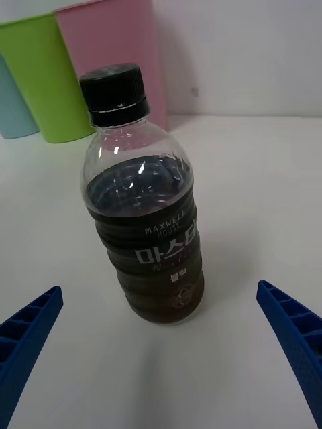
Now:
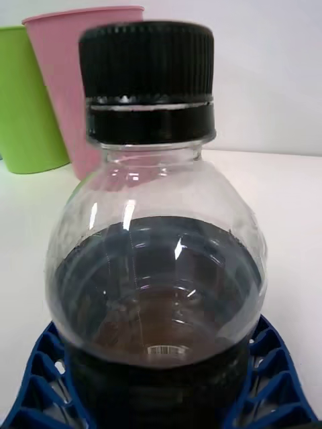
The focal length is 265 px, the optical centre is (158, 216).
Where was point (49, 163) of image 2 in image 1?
[79, 132]
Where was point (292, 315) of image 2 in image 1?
[259, 234]
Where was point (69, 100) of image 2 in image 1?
hidden
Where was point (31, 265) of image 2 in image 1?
[72, 209]
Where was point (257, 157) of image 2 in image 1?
[260, 119]
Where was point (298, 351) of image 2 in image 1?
[257, 254]
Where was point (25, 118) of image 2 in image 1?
[57, 95]
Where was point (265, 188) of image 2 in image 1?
[260, 146]
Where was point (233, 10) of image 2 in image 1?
out of view
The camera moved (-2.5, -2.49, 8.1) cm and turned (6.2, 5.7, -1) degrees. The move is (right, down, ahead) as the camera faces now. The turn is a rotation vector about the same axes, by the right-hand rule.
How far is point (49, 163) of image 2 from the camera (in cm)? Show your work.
Same point in image 1: (79, 132)
Lens distortion: small
With the camera's turn undone = (79, 132) rotated by (-6.2, -5.7, 1) degrees = (53, 159)
Disparity in x = 53 − 49 = 4 px, too small to triangulate
Estimated depth ≈ 48.7 cm
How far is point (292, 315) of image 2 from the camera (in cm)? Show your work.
Same point in image 1: (259, 234)
Lens distortion: small
With the camera's turn undone = (259, 234) rotated by (-6.2, -5.7, 1) degrees = (230, 264)
Disparity in x = 230 − 292 = -62 px
Pixels from centre = 230 − 158 = 72 px
Depth = (focal length × move right − pixels from centre × move ahead) ÷ disparity = (265 × (-2.5) − 72 × 8.1) ÷ (-62) = (-662.5 − 583.2) ÷ (-62) = -1245.7 ÷ (-62) = 20.1 cm
